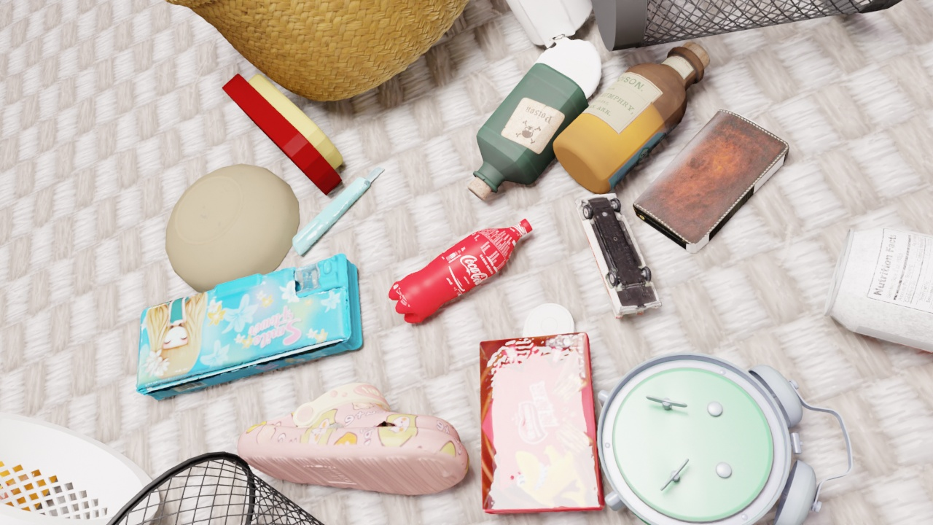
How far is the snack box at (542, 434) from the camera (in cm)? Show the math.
Opposite edges: (542, 336), (542, 511)
Physical size: about 13.6 cm
Size in the image = 511 - 336 = 175 px
Focal length: about 670 px
Depth = focal length * physical size / size in the image = 670 * 13.6 / 175 = 52.1 cm
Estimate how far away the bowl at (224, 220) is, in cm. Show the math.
Opposite edges: (166, 228), (298, 228)
Physical size: about 14.0 cm
Size in the image = 298 - 166 = 132 px
Depth = focal length * physical size / size in the image = 670 * 14.0 / 132 = 71.1 cm
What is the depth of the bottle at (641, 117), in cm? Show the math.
Opposite edges: (701, 46), (571, 177)
Physical size: about 16.6 cm
Size in the image = sqrt((701 - 571)^2 + (177 - 46)^2) = 185 px
Depth = focal length * physical size / size in the image = 670 * 16.6 / 185 = 60.1 cm
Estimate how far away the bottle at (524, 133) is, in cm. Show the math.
Opposite edges: (571, 78), (485, 183)
Physical size: about 12.6 cm
Size in the image = sqrt((571 - 485)^2 + (183 - 78)^2) = 136 px
Depth = focal length * physical size / size in the image = 670 * 12.6 / 136 = 62.1 cm
